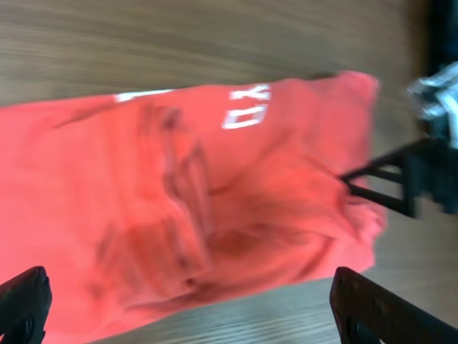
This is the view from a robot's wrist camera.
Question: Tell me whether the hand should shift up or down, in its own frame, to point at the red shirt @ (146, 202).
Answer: Down.

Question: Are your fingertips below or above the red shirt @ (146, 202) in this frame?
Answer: Below.

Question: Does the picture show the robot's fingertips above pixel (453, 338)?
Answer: Yes.

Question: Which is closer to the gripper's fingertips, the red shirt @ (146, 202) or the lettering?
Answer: The red shirt.

